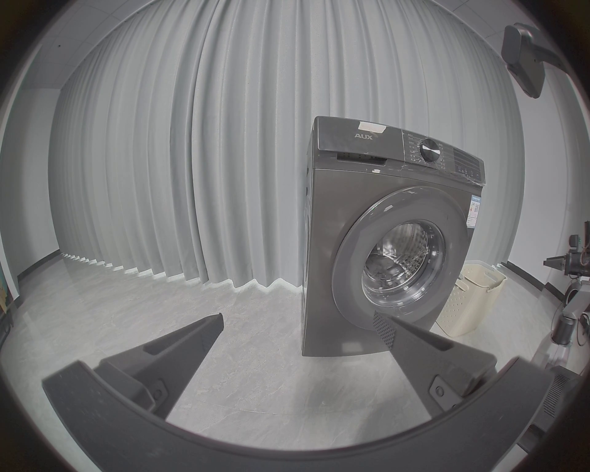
<question>What is the depth value of the spot at pixel <375, 182>?</question>
<answer>Roughly 0.340 m from the viewpoint.</answer>
<question>Is it more than 1.2 m from the camera to the spot at pixel <221, 170>?</question>
<answer>no</answer>
<question>between the spot at pixel <228, 245> and the spot at pixel <250, 371> which is further from camera</question>
<answer>That's the spot at pixel <228, 245>.</answer>
<question>What distance is the spot at pixel <214, 116> from the camera at?</question>
<answer>Approximately 0.706 m.</answer>
